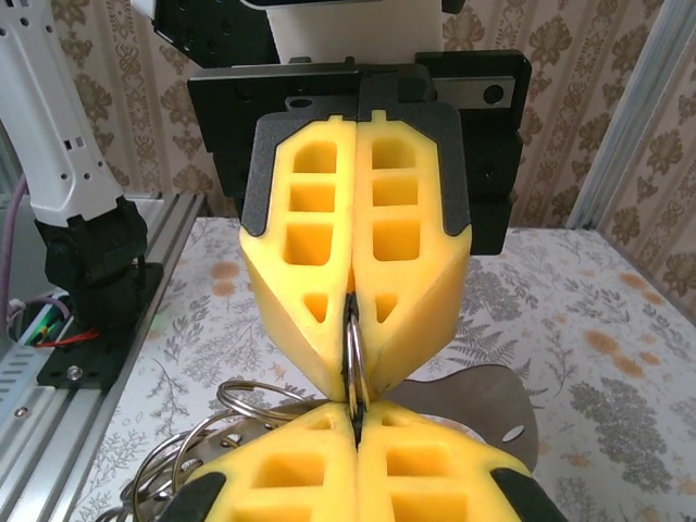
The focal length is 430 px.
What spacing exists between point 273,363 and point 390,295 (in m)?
0.397

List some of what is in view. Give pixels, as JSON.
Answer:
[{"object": "keyring", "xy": [353, 333]}]

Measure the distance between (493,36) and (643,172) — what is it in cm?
34.9

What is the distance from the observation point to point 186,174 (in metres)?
0.730

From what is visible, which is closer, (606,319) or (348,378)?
(348,378)

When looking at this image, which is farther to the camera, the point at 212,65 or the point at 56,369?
the point at 56,369

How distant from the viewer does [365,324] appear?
8.3 cm

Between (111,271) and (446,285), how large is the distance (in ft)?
1.376

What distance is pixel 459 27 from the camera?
631 millimetres

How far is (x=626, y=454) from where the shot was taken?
403 millimetres

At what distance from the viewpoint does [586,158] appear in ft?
2.541

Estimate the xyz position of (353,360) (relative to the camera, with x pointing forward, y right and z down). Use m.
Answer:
(0.080, 0.001, 0.019)

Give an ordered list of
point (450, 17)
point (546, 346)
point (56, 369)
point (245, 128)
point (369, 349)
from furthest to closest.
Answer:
point (450, 17) > point (546, 346) > point (56, 369) > point (245, 128) > point (369, 349)

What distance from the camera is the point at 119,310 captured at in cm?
45.7

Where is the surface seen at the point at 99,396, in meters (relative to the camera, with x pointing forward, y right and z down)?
(0.407, -0.244, 0.131)

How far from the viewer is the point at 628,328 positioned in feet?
1.814

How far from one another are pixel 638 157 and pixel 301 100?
802mm

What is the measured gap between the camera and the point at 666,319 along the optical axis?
577mm
